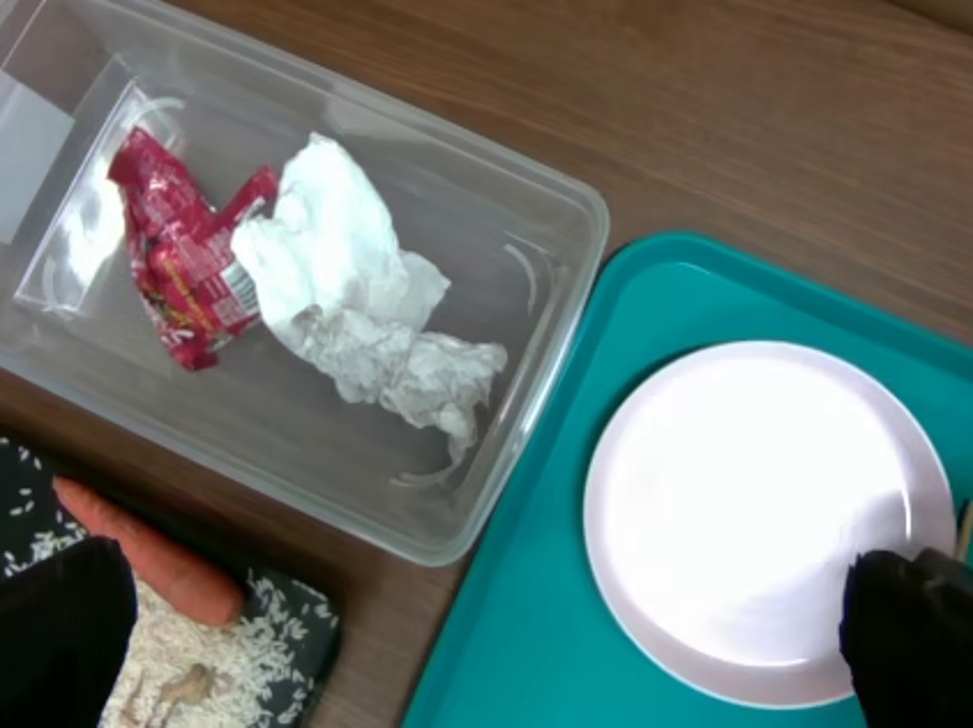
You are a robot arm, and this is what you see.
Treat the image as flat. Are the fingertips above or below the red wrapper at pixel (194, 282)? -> below
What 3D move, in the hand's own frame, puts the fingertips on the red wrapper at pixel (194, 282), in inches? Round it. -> left by 6 inches / down by 4 inches / forward by 12 inches
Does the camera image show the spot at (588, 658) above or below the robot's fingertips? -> below
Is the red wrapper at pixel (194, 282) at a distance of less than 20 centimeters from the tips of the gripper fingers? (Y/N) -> N
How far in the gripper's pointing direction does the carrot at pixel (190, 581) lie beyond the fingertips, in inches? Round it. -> 9 inches
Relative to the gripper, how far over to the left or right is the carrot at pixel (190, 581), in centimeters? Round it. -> left by 16 centimeters
